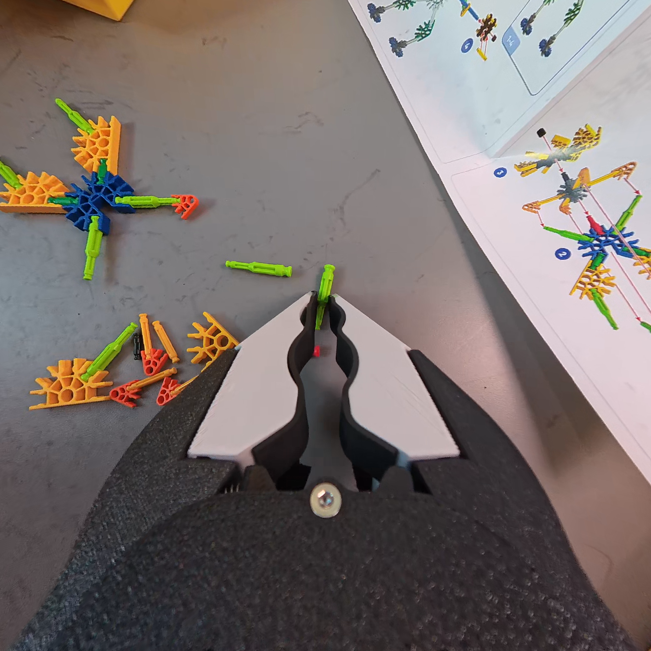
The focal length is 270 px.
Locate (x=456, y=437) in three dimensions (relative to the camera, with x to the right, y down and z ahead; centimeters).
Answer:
(3.2, 2.8, 6.8)

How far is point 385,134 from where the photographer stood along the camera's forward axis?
172 mm

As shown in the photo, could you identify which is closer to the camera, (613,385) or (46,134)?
(613,385)

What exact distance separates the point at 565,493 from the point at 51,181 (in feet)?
1.080

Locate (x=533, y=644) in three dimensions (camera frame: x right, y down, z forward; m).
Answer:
(0.028, 0.043, 0.037)

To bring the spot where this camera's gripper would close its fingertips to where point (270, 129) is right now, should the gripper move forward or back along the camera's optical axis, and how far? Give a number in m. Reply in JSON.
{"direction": "forward", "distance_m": 0.020}

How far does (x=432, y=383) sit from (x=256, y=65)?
0.743 feet

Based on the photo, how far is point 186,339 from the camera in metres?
0.151

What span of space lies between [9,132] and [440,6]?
28.5cm

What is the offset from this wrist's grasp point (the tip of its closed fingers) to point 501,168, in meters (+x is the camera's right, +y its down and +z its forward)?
(0.106, -0.080, 0.011)

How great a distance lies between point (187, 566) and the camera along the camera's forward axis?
0.043 metres

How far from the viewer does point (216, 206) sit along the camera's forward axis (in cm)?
16.4

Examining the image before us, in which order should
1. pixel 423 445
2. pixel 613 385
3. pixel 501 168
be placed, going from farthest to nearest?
pixel 501 168
pixel 613 385
pixel 423 445

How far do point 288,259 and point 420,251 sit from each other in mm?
77

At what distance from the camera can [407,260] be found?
0.159 metres

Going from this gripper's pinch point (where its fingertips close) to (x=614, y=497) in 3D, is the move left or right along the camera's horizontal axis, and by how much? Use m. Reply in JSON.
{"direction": "right", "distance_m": 0.146}

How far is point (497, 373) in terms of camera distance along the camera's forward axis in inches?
5.85

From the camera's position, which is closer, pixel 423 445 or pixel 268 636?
pixel 268 636

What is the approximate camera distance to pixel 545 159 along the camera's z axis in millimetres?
152

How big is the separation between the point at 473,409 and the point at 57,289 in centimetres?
21.3

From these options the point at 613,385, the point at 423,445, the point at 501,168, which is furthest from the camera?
the point at 501,168

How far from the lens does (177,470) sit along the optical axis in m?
0.060

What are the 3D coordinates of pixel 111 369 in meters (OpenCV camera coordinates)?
(-0.116, 0.024, 0.148)

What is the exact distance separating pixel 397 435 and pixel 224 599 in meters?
0.045

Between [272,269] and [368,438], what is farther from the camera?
[272,269]

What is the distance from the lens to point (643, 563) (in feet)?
0.439

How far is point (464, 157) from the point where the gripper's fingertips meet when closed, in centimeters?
12.4
